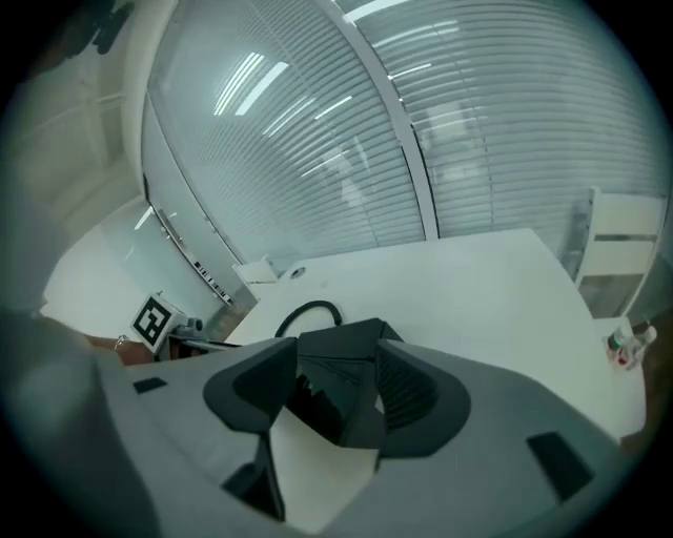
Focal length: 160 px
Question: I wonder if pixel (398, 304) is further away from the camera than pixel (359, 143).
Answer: no

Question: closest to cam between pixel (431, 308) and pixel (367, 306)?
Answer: pixel (431, 308)

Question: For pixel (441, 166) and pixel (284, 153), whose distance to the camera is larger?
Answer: pixel (284, 153)

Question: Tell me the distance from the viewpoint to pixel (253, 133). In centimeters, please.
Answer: approx. 41.0 cm

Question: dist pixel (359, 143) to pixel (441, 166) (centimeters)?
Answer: approx. 20.7 cm

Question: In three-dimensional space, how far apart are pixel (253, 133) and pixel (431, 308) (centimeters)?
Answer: approx. 70.3 cm

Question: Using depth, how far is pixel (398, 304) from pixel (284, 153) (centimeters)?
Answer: approx. 53.2 cm

